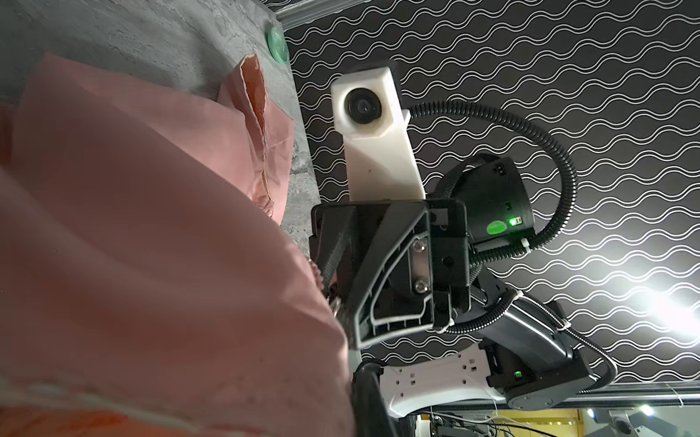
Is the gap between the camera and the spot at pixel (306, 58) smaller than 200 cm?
Yes.
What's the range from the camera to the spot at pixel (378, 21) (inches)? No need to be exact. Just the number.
28
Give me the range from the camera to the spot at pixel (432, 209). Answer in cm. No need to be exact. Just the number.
19
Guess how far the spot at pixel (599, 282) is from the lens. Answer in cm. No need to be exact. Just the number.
72
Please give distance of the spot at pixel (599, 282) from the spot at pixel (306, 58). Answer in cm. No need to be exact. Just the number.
88
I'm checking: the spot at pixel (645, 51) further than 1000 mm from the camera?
No.
